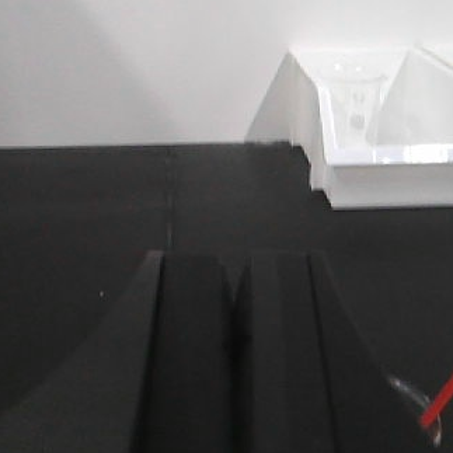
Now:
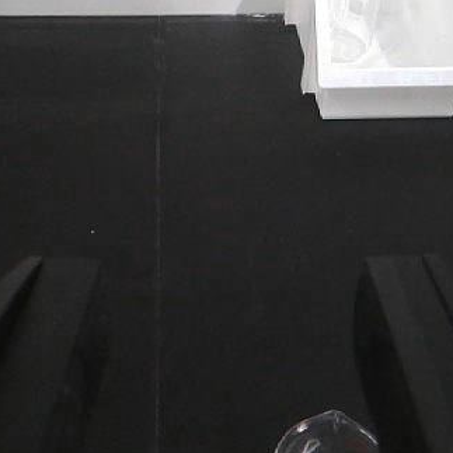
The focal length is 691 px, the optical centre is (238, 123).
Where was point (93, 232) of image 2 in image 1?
[101, 294]
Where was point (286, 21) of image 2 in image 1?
[292, 143]
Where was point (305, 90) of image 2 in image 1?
[313, 187]
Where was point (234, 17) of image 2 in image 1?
[243, 144]
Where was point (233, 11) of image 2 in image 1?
[241, 139]
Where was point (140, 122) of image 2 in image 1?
[151, 214]
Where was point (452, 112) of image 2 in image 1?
out of view
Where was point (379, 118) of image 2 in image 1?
[389, 206]
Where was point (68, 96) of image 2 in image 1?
[80, 197]
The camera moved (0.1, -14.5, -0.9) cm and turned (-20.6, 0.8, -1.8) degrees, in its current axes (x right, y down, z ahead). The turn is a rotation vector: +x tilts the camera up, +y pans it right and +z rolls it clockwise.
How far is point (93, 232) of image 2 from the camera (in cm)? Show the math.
Match in image 1: (101, 294)
Lens distortion: small
Without the rotation = (101, 294) rotated by (20.6, -0.8, 1.8) degrees = (93, 38)
Parallax in y = 38 - 232 = -194 px
Pixels from centre = 38 - 123 = -85 px
Depth = (focal length * move down - pixels from centre * move ahead) / parallax = (691 * (-14.5) - (-85) * (-0.9)) / (-194) = (-10019.5 - 76.5) / (-194) = -10096 / (-194) = 52.0 cm
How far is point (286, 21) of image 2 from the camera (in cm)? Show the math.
Match in image 1: (292, 143)
Lens distortion: small
Without the rotation = (292, 143) rotated by (20.6, -0.8, 1.8) degrees = (288, -112)
Parallax in y = -112 - 21 = -133 px
Pixels from centre = -112 - 123 = -235 px
Depth = (focal length * move down - pixels from centre * move ahead) / parallax = (691 * (-14.5) - (-235) * (-0.9)) / (-133) = (-10019.5 - 211.5) / (-133) = -10231 / (-133) = 76.9 cm
